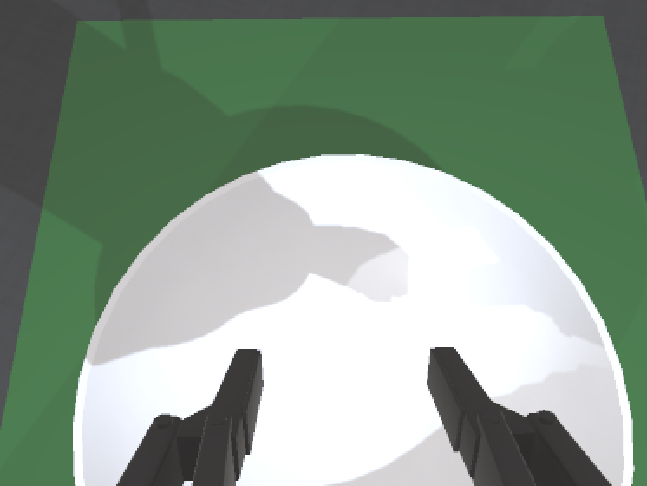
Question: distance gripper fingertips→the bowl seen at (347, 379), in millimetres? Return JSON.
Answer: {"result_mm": 45}

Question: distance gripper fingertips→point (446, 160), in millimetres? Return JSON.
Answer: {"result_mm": 141}

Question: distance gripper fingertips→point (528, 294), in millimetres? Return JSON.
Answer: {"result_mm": 82}

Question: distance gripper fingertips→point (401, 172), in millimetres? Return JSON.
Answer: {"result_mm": 81}

